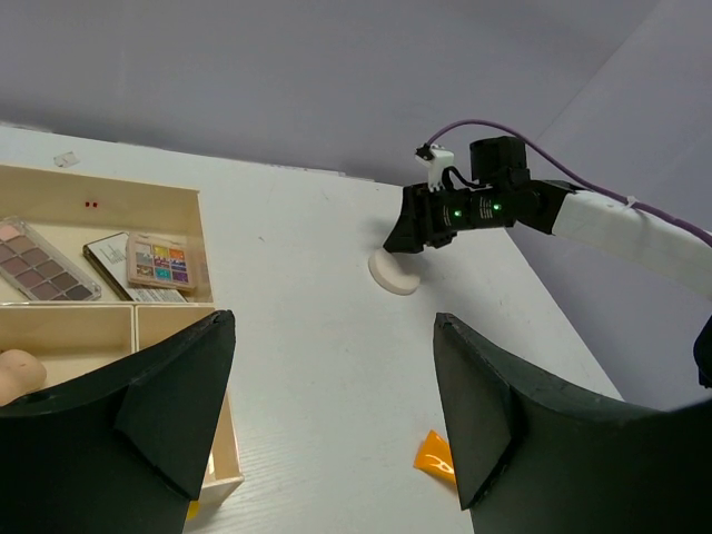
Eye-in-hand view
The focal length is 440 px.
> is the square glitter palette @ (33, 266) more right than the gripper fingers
no
